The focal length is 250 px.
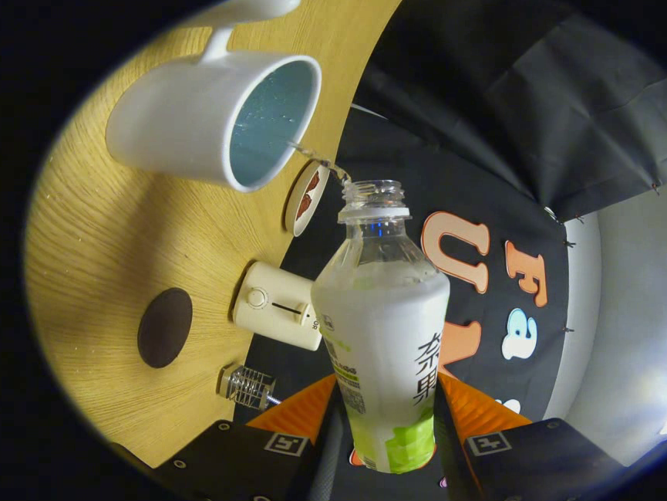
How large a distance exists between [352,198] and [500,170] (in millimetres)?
1273

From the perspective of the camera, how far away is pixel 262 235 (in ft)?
1.443

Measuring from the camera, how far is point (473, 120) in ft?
2.617

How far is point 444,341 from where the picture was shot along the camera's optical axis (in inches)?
26.78

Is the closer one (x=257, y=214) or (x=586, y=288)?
(x=257, y=214)

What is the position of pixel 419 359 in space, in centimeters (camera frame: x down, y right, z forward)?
(4.9, 3.2, 8.6)

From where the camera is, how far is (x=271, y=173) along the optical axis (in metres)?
0.135

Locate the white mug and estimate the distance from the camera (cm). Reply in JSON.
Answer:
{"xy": [214, 120], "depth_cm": 6.8}

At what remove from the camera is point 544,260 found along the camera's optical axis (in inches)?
37.77

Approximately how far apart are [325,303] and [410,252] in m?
0.039

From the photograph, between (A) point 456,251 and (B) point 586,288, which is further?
(B) point 586,288

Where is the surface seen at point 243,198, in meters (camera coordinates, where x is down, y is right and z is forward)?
(-0.082, -0.126, 0.326)

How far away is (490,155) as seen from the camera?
36.63 inches

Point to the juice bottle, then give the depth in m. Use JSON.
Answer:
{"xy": [384, 344], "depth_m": 0.083}

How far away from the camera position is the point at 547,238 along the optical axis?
3.381 ft

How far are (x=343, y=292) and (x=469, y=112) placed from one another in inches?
42.46

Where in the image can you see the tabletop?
(114, 236)

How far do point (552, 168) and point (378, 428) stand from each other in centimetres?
137.9

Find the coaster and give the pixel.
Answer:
[165, 327]

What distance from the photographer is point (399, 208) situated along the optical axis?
0.306 feet

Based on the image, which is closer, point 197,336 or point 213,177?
point 213,177
